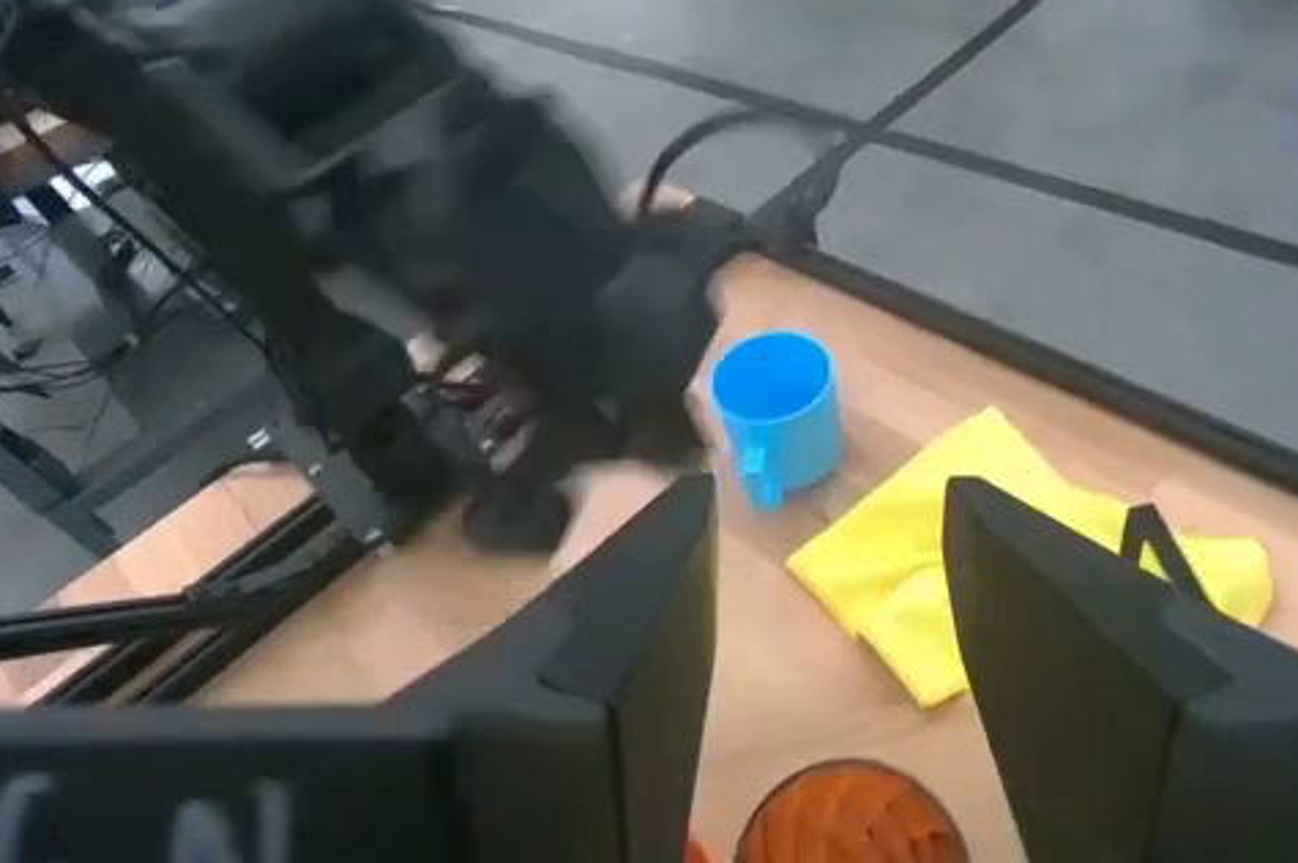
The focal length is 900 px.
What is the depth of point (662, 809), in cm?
7.4
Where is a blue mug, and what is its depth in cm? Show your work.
Location: (758, 397)
Endpoints: (757, 334), (808, 484)
Size in the image = √((808 - 757)² + (484 - 334)²) = 158 px
Real size ≈ 11.3 cm
Depth = focal length × real size / size in the image = 900 × 11.3 / 158 = 64.4 cm
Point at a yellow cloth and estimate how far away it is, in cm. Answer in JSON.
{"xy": [867, 563], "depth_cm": 58.3}
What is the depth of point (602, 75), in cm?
353.7
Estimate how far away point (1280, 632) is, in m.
0.52
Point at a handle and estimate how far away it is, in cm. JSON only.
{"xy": [763, 492], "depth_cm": 62.3}
